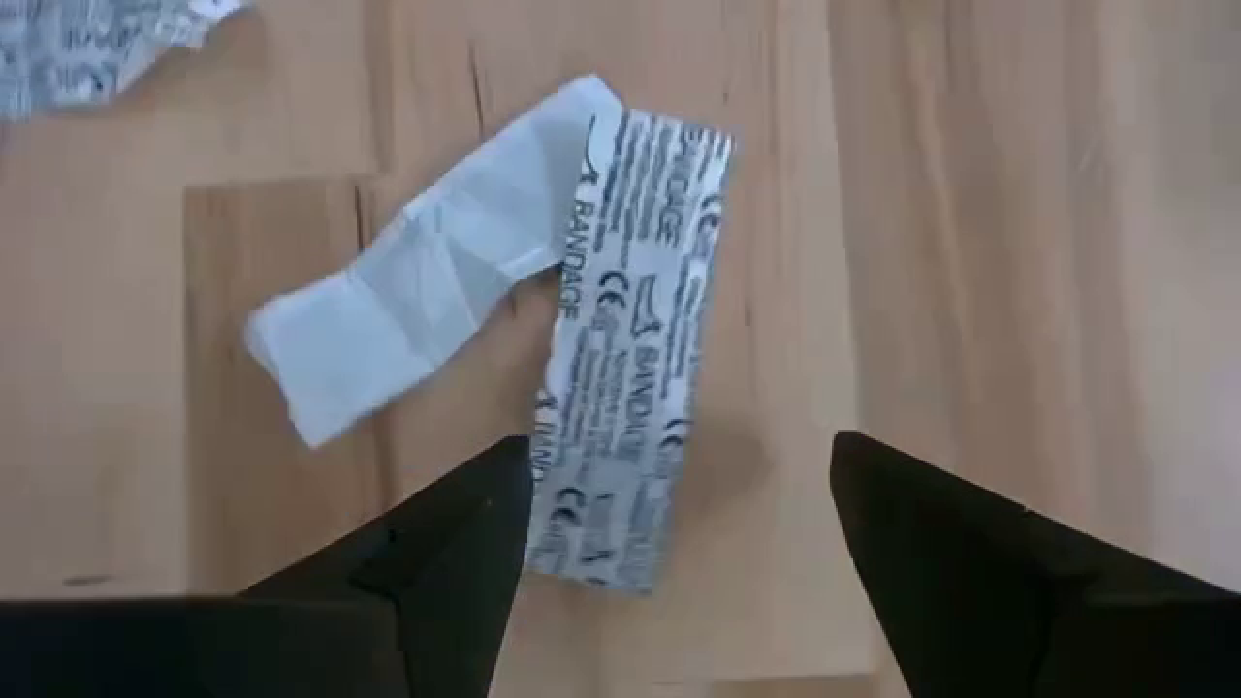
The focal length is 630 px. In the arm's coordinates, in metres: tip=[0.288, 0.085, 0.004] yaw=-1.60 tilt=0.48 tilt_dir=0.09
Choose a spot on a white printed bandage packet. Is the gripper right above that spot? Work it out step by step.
White printed bandage packet: at (609, 437)
Spot straight below the gripper: (692, 453)
Error right in the image ≈ -0.015 m
Error up in the image ≈ 0.003 m
Image right, in the arm's axes = (cos(yaw), sin(yaw)) = (cos(-1.60), sin(-1.60)) = (-0.029, -1.000)
Image up, in the arm's axes = (-sin(yaw), cos(yaw)) = (1.000, -0.029)
Move = error right * image right + error up * image up = -0.015 * (-0.029, -1.000) + 0.003 * (1.000, -0.029) = (0.003, 0.015) m
Goal = tip + move = (0.288, 0.085) + (0.003, 0.015) = (0.291, 0.100) m
Length of the move = sqrt(0.003^2 + 0.015^2) = 0.015 m
Lined up (within 0.02 m)? 0.015 < 0.02, so yes
